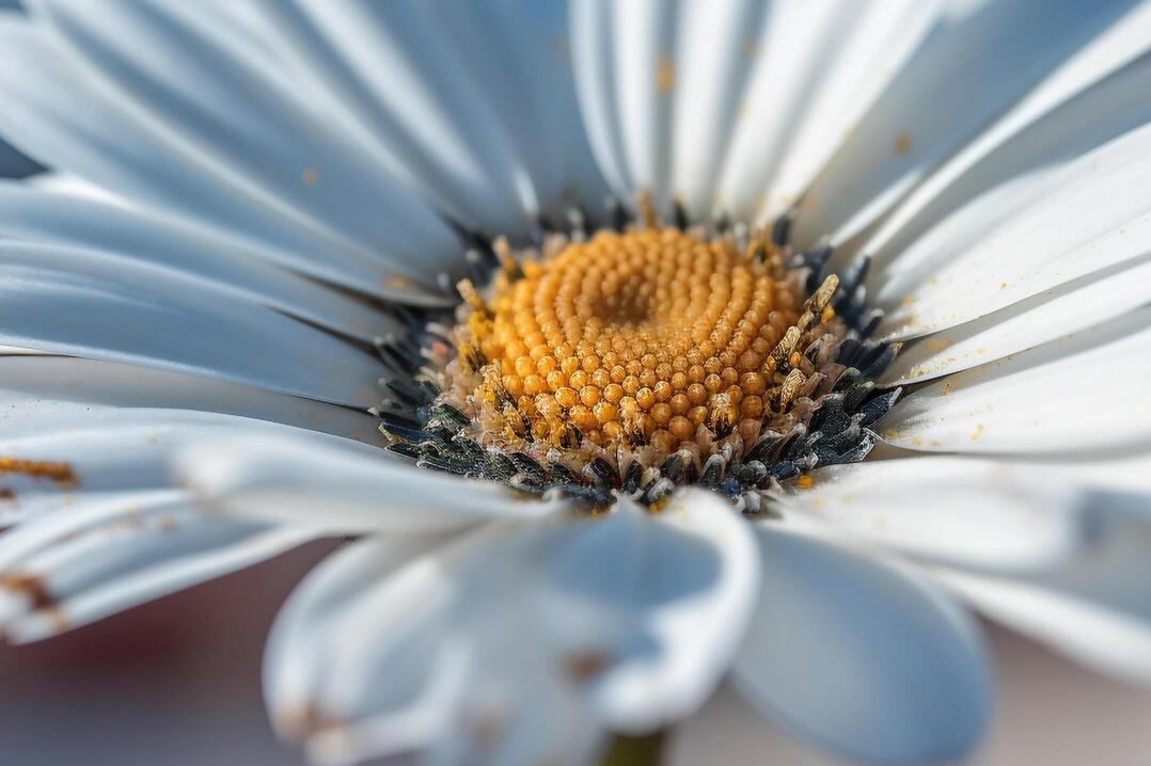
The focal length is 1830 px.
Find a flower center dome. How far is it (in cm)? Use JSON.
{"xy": [643, 366], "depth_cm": 5.9}
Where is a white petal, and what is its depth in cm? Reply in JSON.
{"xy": [97, 235], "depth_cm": 6.0}
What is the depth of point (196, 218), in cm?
6.3
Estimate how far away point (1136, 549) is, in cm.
4.3
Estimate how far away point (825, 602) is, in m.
0.045
